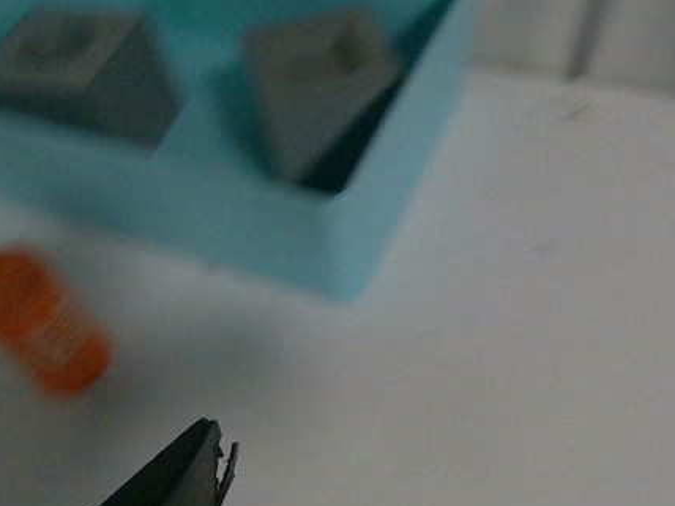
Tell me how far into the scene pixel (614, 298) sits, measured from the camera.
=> 38.5 centimetres.
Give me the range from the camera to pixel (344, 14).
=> 45.9 centimetres.
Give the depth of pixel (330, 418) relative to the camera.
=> 35.7 centimetres.
